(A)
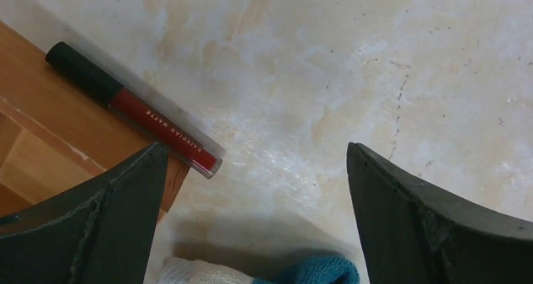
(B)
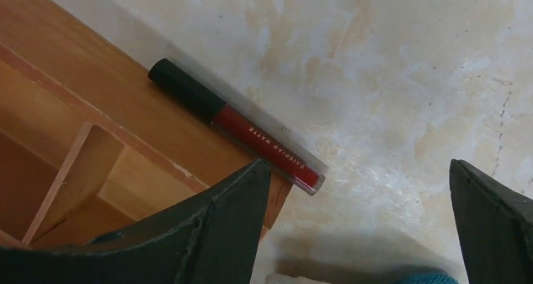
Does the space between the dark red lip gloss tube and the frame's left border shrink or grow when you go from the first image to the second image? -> grow
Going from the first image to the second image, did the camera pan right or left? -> left
